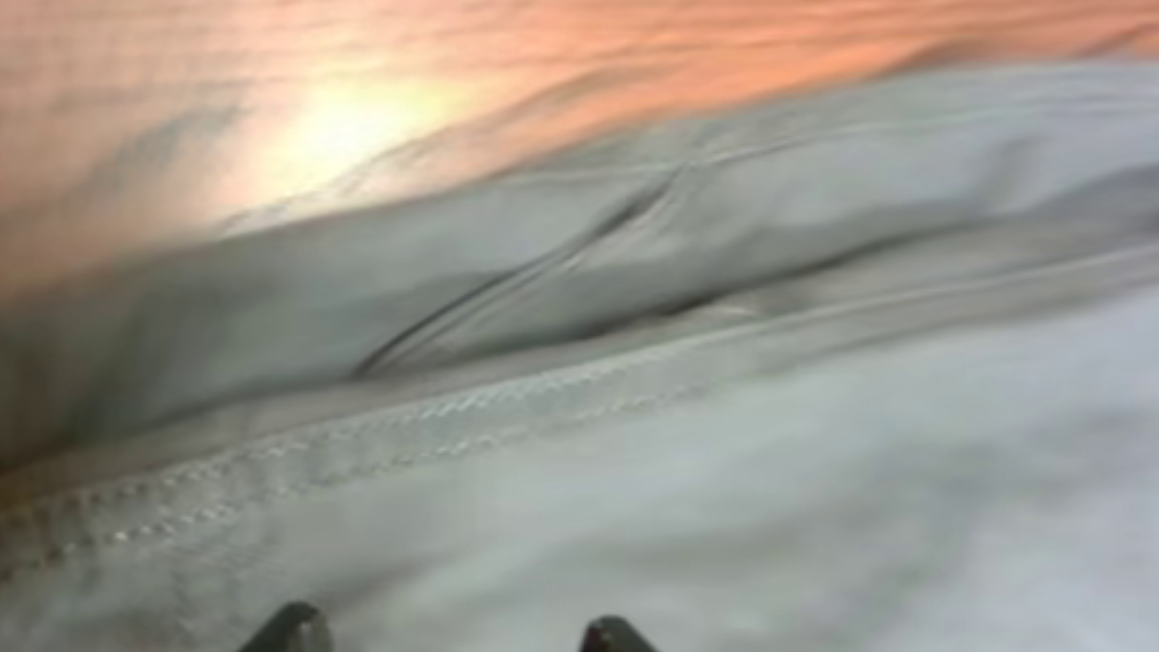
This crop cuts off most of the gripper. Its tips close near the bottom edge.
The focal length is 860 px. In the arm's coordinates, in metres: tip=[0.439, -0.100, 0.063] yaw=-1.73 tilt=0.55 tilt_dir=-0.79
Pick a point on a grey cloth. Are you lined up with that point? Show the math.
Grey cloth: at (812, 382)
Going straight down, the gripper lands at: (327, 516)
Offset right in the image ≈ 0.115 m
Offset up in the image ≈ 0.023 m
Image right, in the arm's axes = (cos(yaw), sin(yaw)) = (cos(-1.73), sin(-1.73)) = (-0.159, -0.987)
Image up, in the arm's axes = (-sin(yaw), cos(yaw)) = (0.987, -0.159)
Move = offset right × image right + offset up × image up = 0.115 × (-0.159, -0.987) + 0.023 × (0.987, -0.159) = (0.004, -0.117) m
New position = tip + move = (0.439, -0.100) + (0.004, -0.117) = (0.443, -0.217) m
Length of the move = √(0.004² + (-0.117)²) = 0.117 m
Lined up (within 0.02 m)? 0.117 ≥ 0.02, so no
